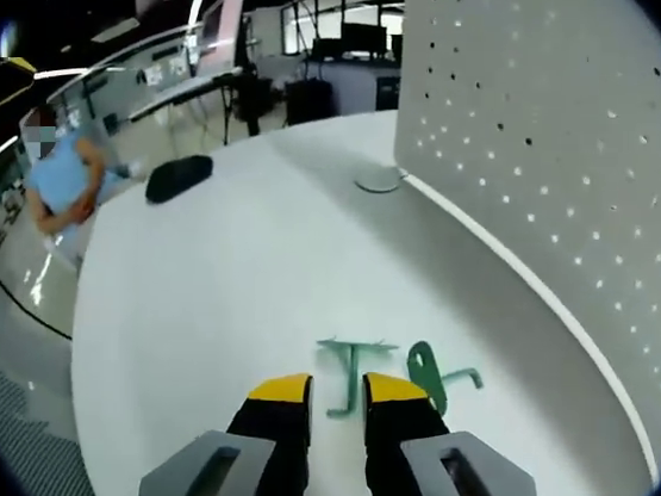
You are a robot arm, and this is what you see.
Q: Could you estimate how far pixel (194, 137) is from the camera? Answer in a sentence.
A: I'd say 33.2 inches.
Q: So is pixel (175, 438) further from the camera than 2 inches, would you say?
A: yes
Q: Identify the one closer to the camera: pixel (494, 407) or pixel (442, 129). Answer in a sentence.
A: I'd say pixel (494, 407).
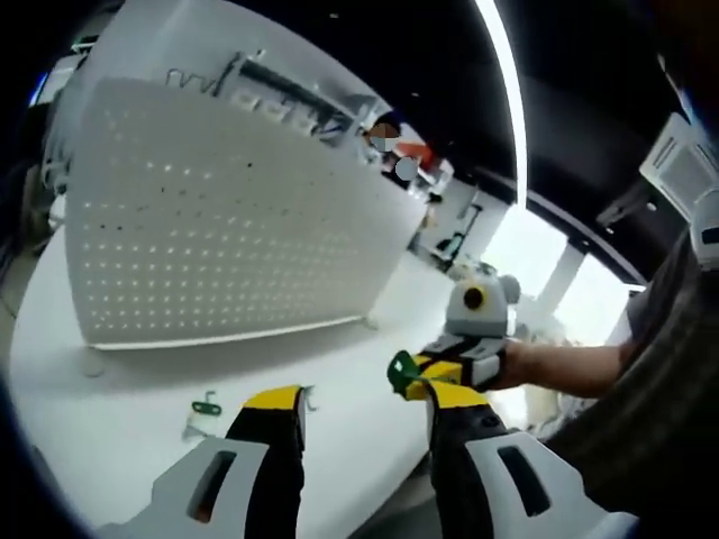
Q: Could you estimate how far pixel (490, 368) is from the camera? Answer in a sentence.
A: I'd say 6.8 inches.
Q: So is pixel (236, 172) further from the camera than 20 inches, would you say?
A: no
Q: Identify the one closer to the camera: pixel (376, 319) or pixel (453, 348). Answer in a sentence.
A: I'd say pixel (453, 348).
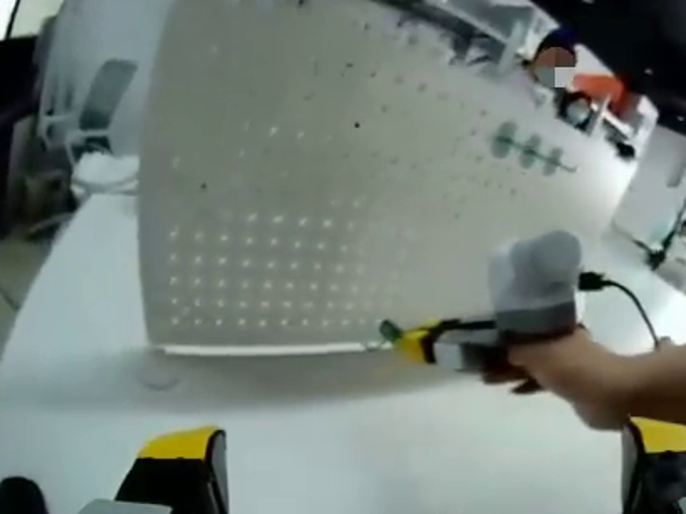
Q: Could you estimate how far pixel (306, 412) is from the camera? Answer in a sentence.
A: I'd say 14.4 inches.
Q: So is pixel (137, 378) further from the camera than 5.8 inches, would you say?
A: yes
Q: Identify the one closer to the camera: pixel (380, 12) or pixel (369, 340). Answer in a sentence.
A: I'd say pixel (369, 340).
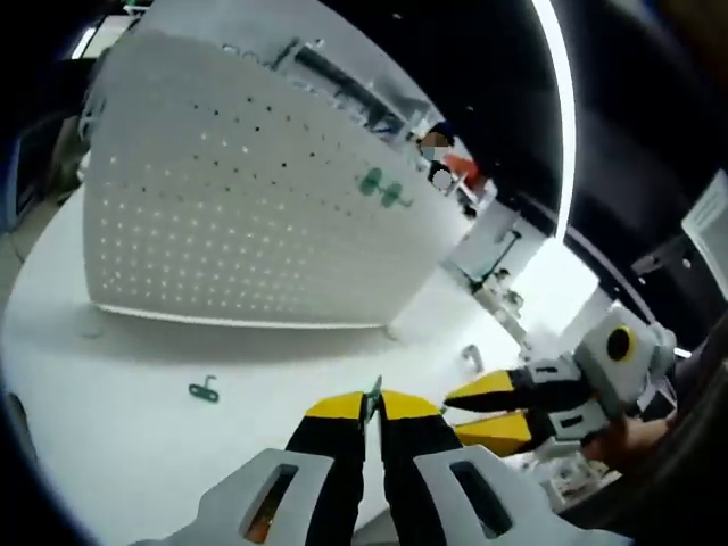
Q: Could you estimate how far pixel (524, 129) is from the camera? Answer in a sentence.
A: I'd say 85.0 inches.
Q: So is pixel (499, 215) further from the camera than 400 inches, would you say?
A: no
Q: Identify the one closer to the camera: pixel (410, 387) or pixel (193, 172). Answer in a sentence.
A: I'd say pixel (193, 172).
